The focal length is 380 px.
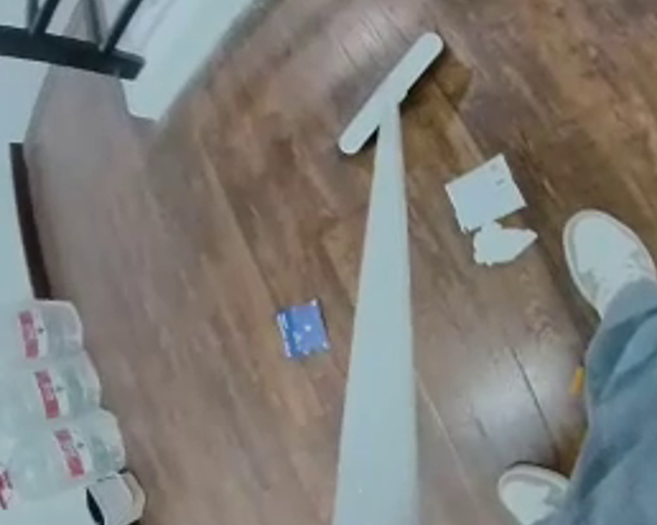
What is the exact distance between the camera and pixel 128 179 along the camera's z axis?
126.9 centimetres

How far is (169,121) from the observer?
3.672ft

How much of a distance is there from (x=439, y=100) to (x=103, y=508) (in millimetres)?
1690

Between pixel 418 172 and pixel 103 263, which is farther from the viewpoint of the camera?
pixel 103 263

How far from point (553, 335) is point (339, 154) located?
49.6 centimetres

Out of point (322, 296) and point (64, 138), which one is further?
point (64, 138)

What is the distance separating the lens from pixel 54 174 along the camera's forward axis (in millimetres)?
1798

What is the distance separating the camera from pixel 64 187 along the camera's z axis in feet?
5.533

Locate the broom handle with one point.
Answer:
[370, 495]

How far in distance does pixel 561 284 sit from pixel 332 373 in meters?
0.455

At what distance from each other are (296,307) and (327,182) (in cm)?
25.4

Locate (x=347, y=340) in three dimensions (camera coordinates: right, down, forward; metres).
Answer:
(0.035, 0.145, 0.724)

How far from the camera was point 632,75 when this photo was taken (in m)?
0.458

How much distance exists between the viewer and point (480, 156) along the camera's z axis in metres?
0.590

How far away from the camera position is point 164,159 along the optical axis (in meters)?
1.129

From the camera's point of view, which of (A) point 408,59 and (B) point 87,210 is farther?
(B) point 87,210

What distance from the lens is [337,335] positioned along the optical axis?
73.9cm

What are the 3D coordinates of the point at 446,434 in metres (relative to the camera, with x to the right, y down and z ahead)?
(0.203, 0.288, 0.588)
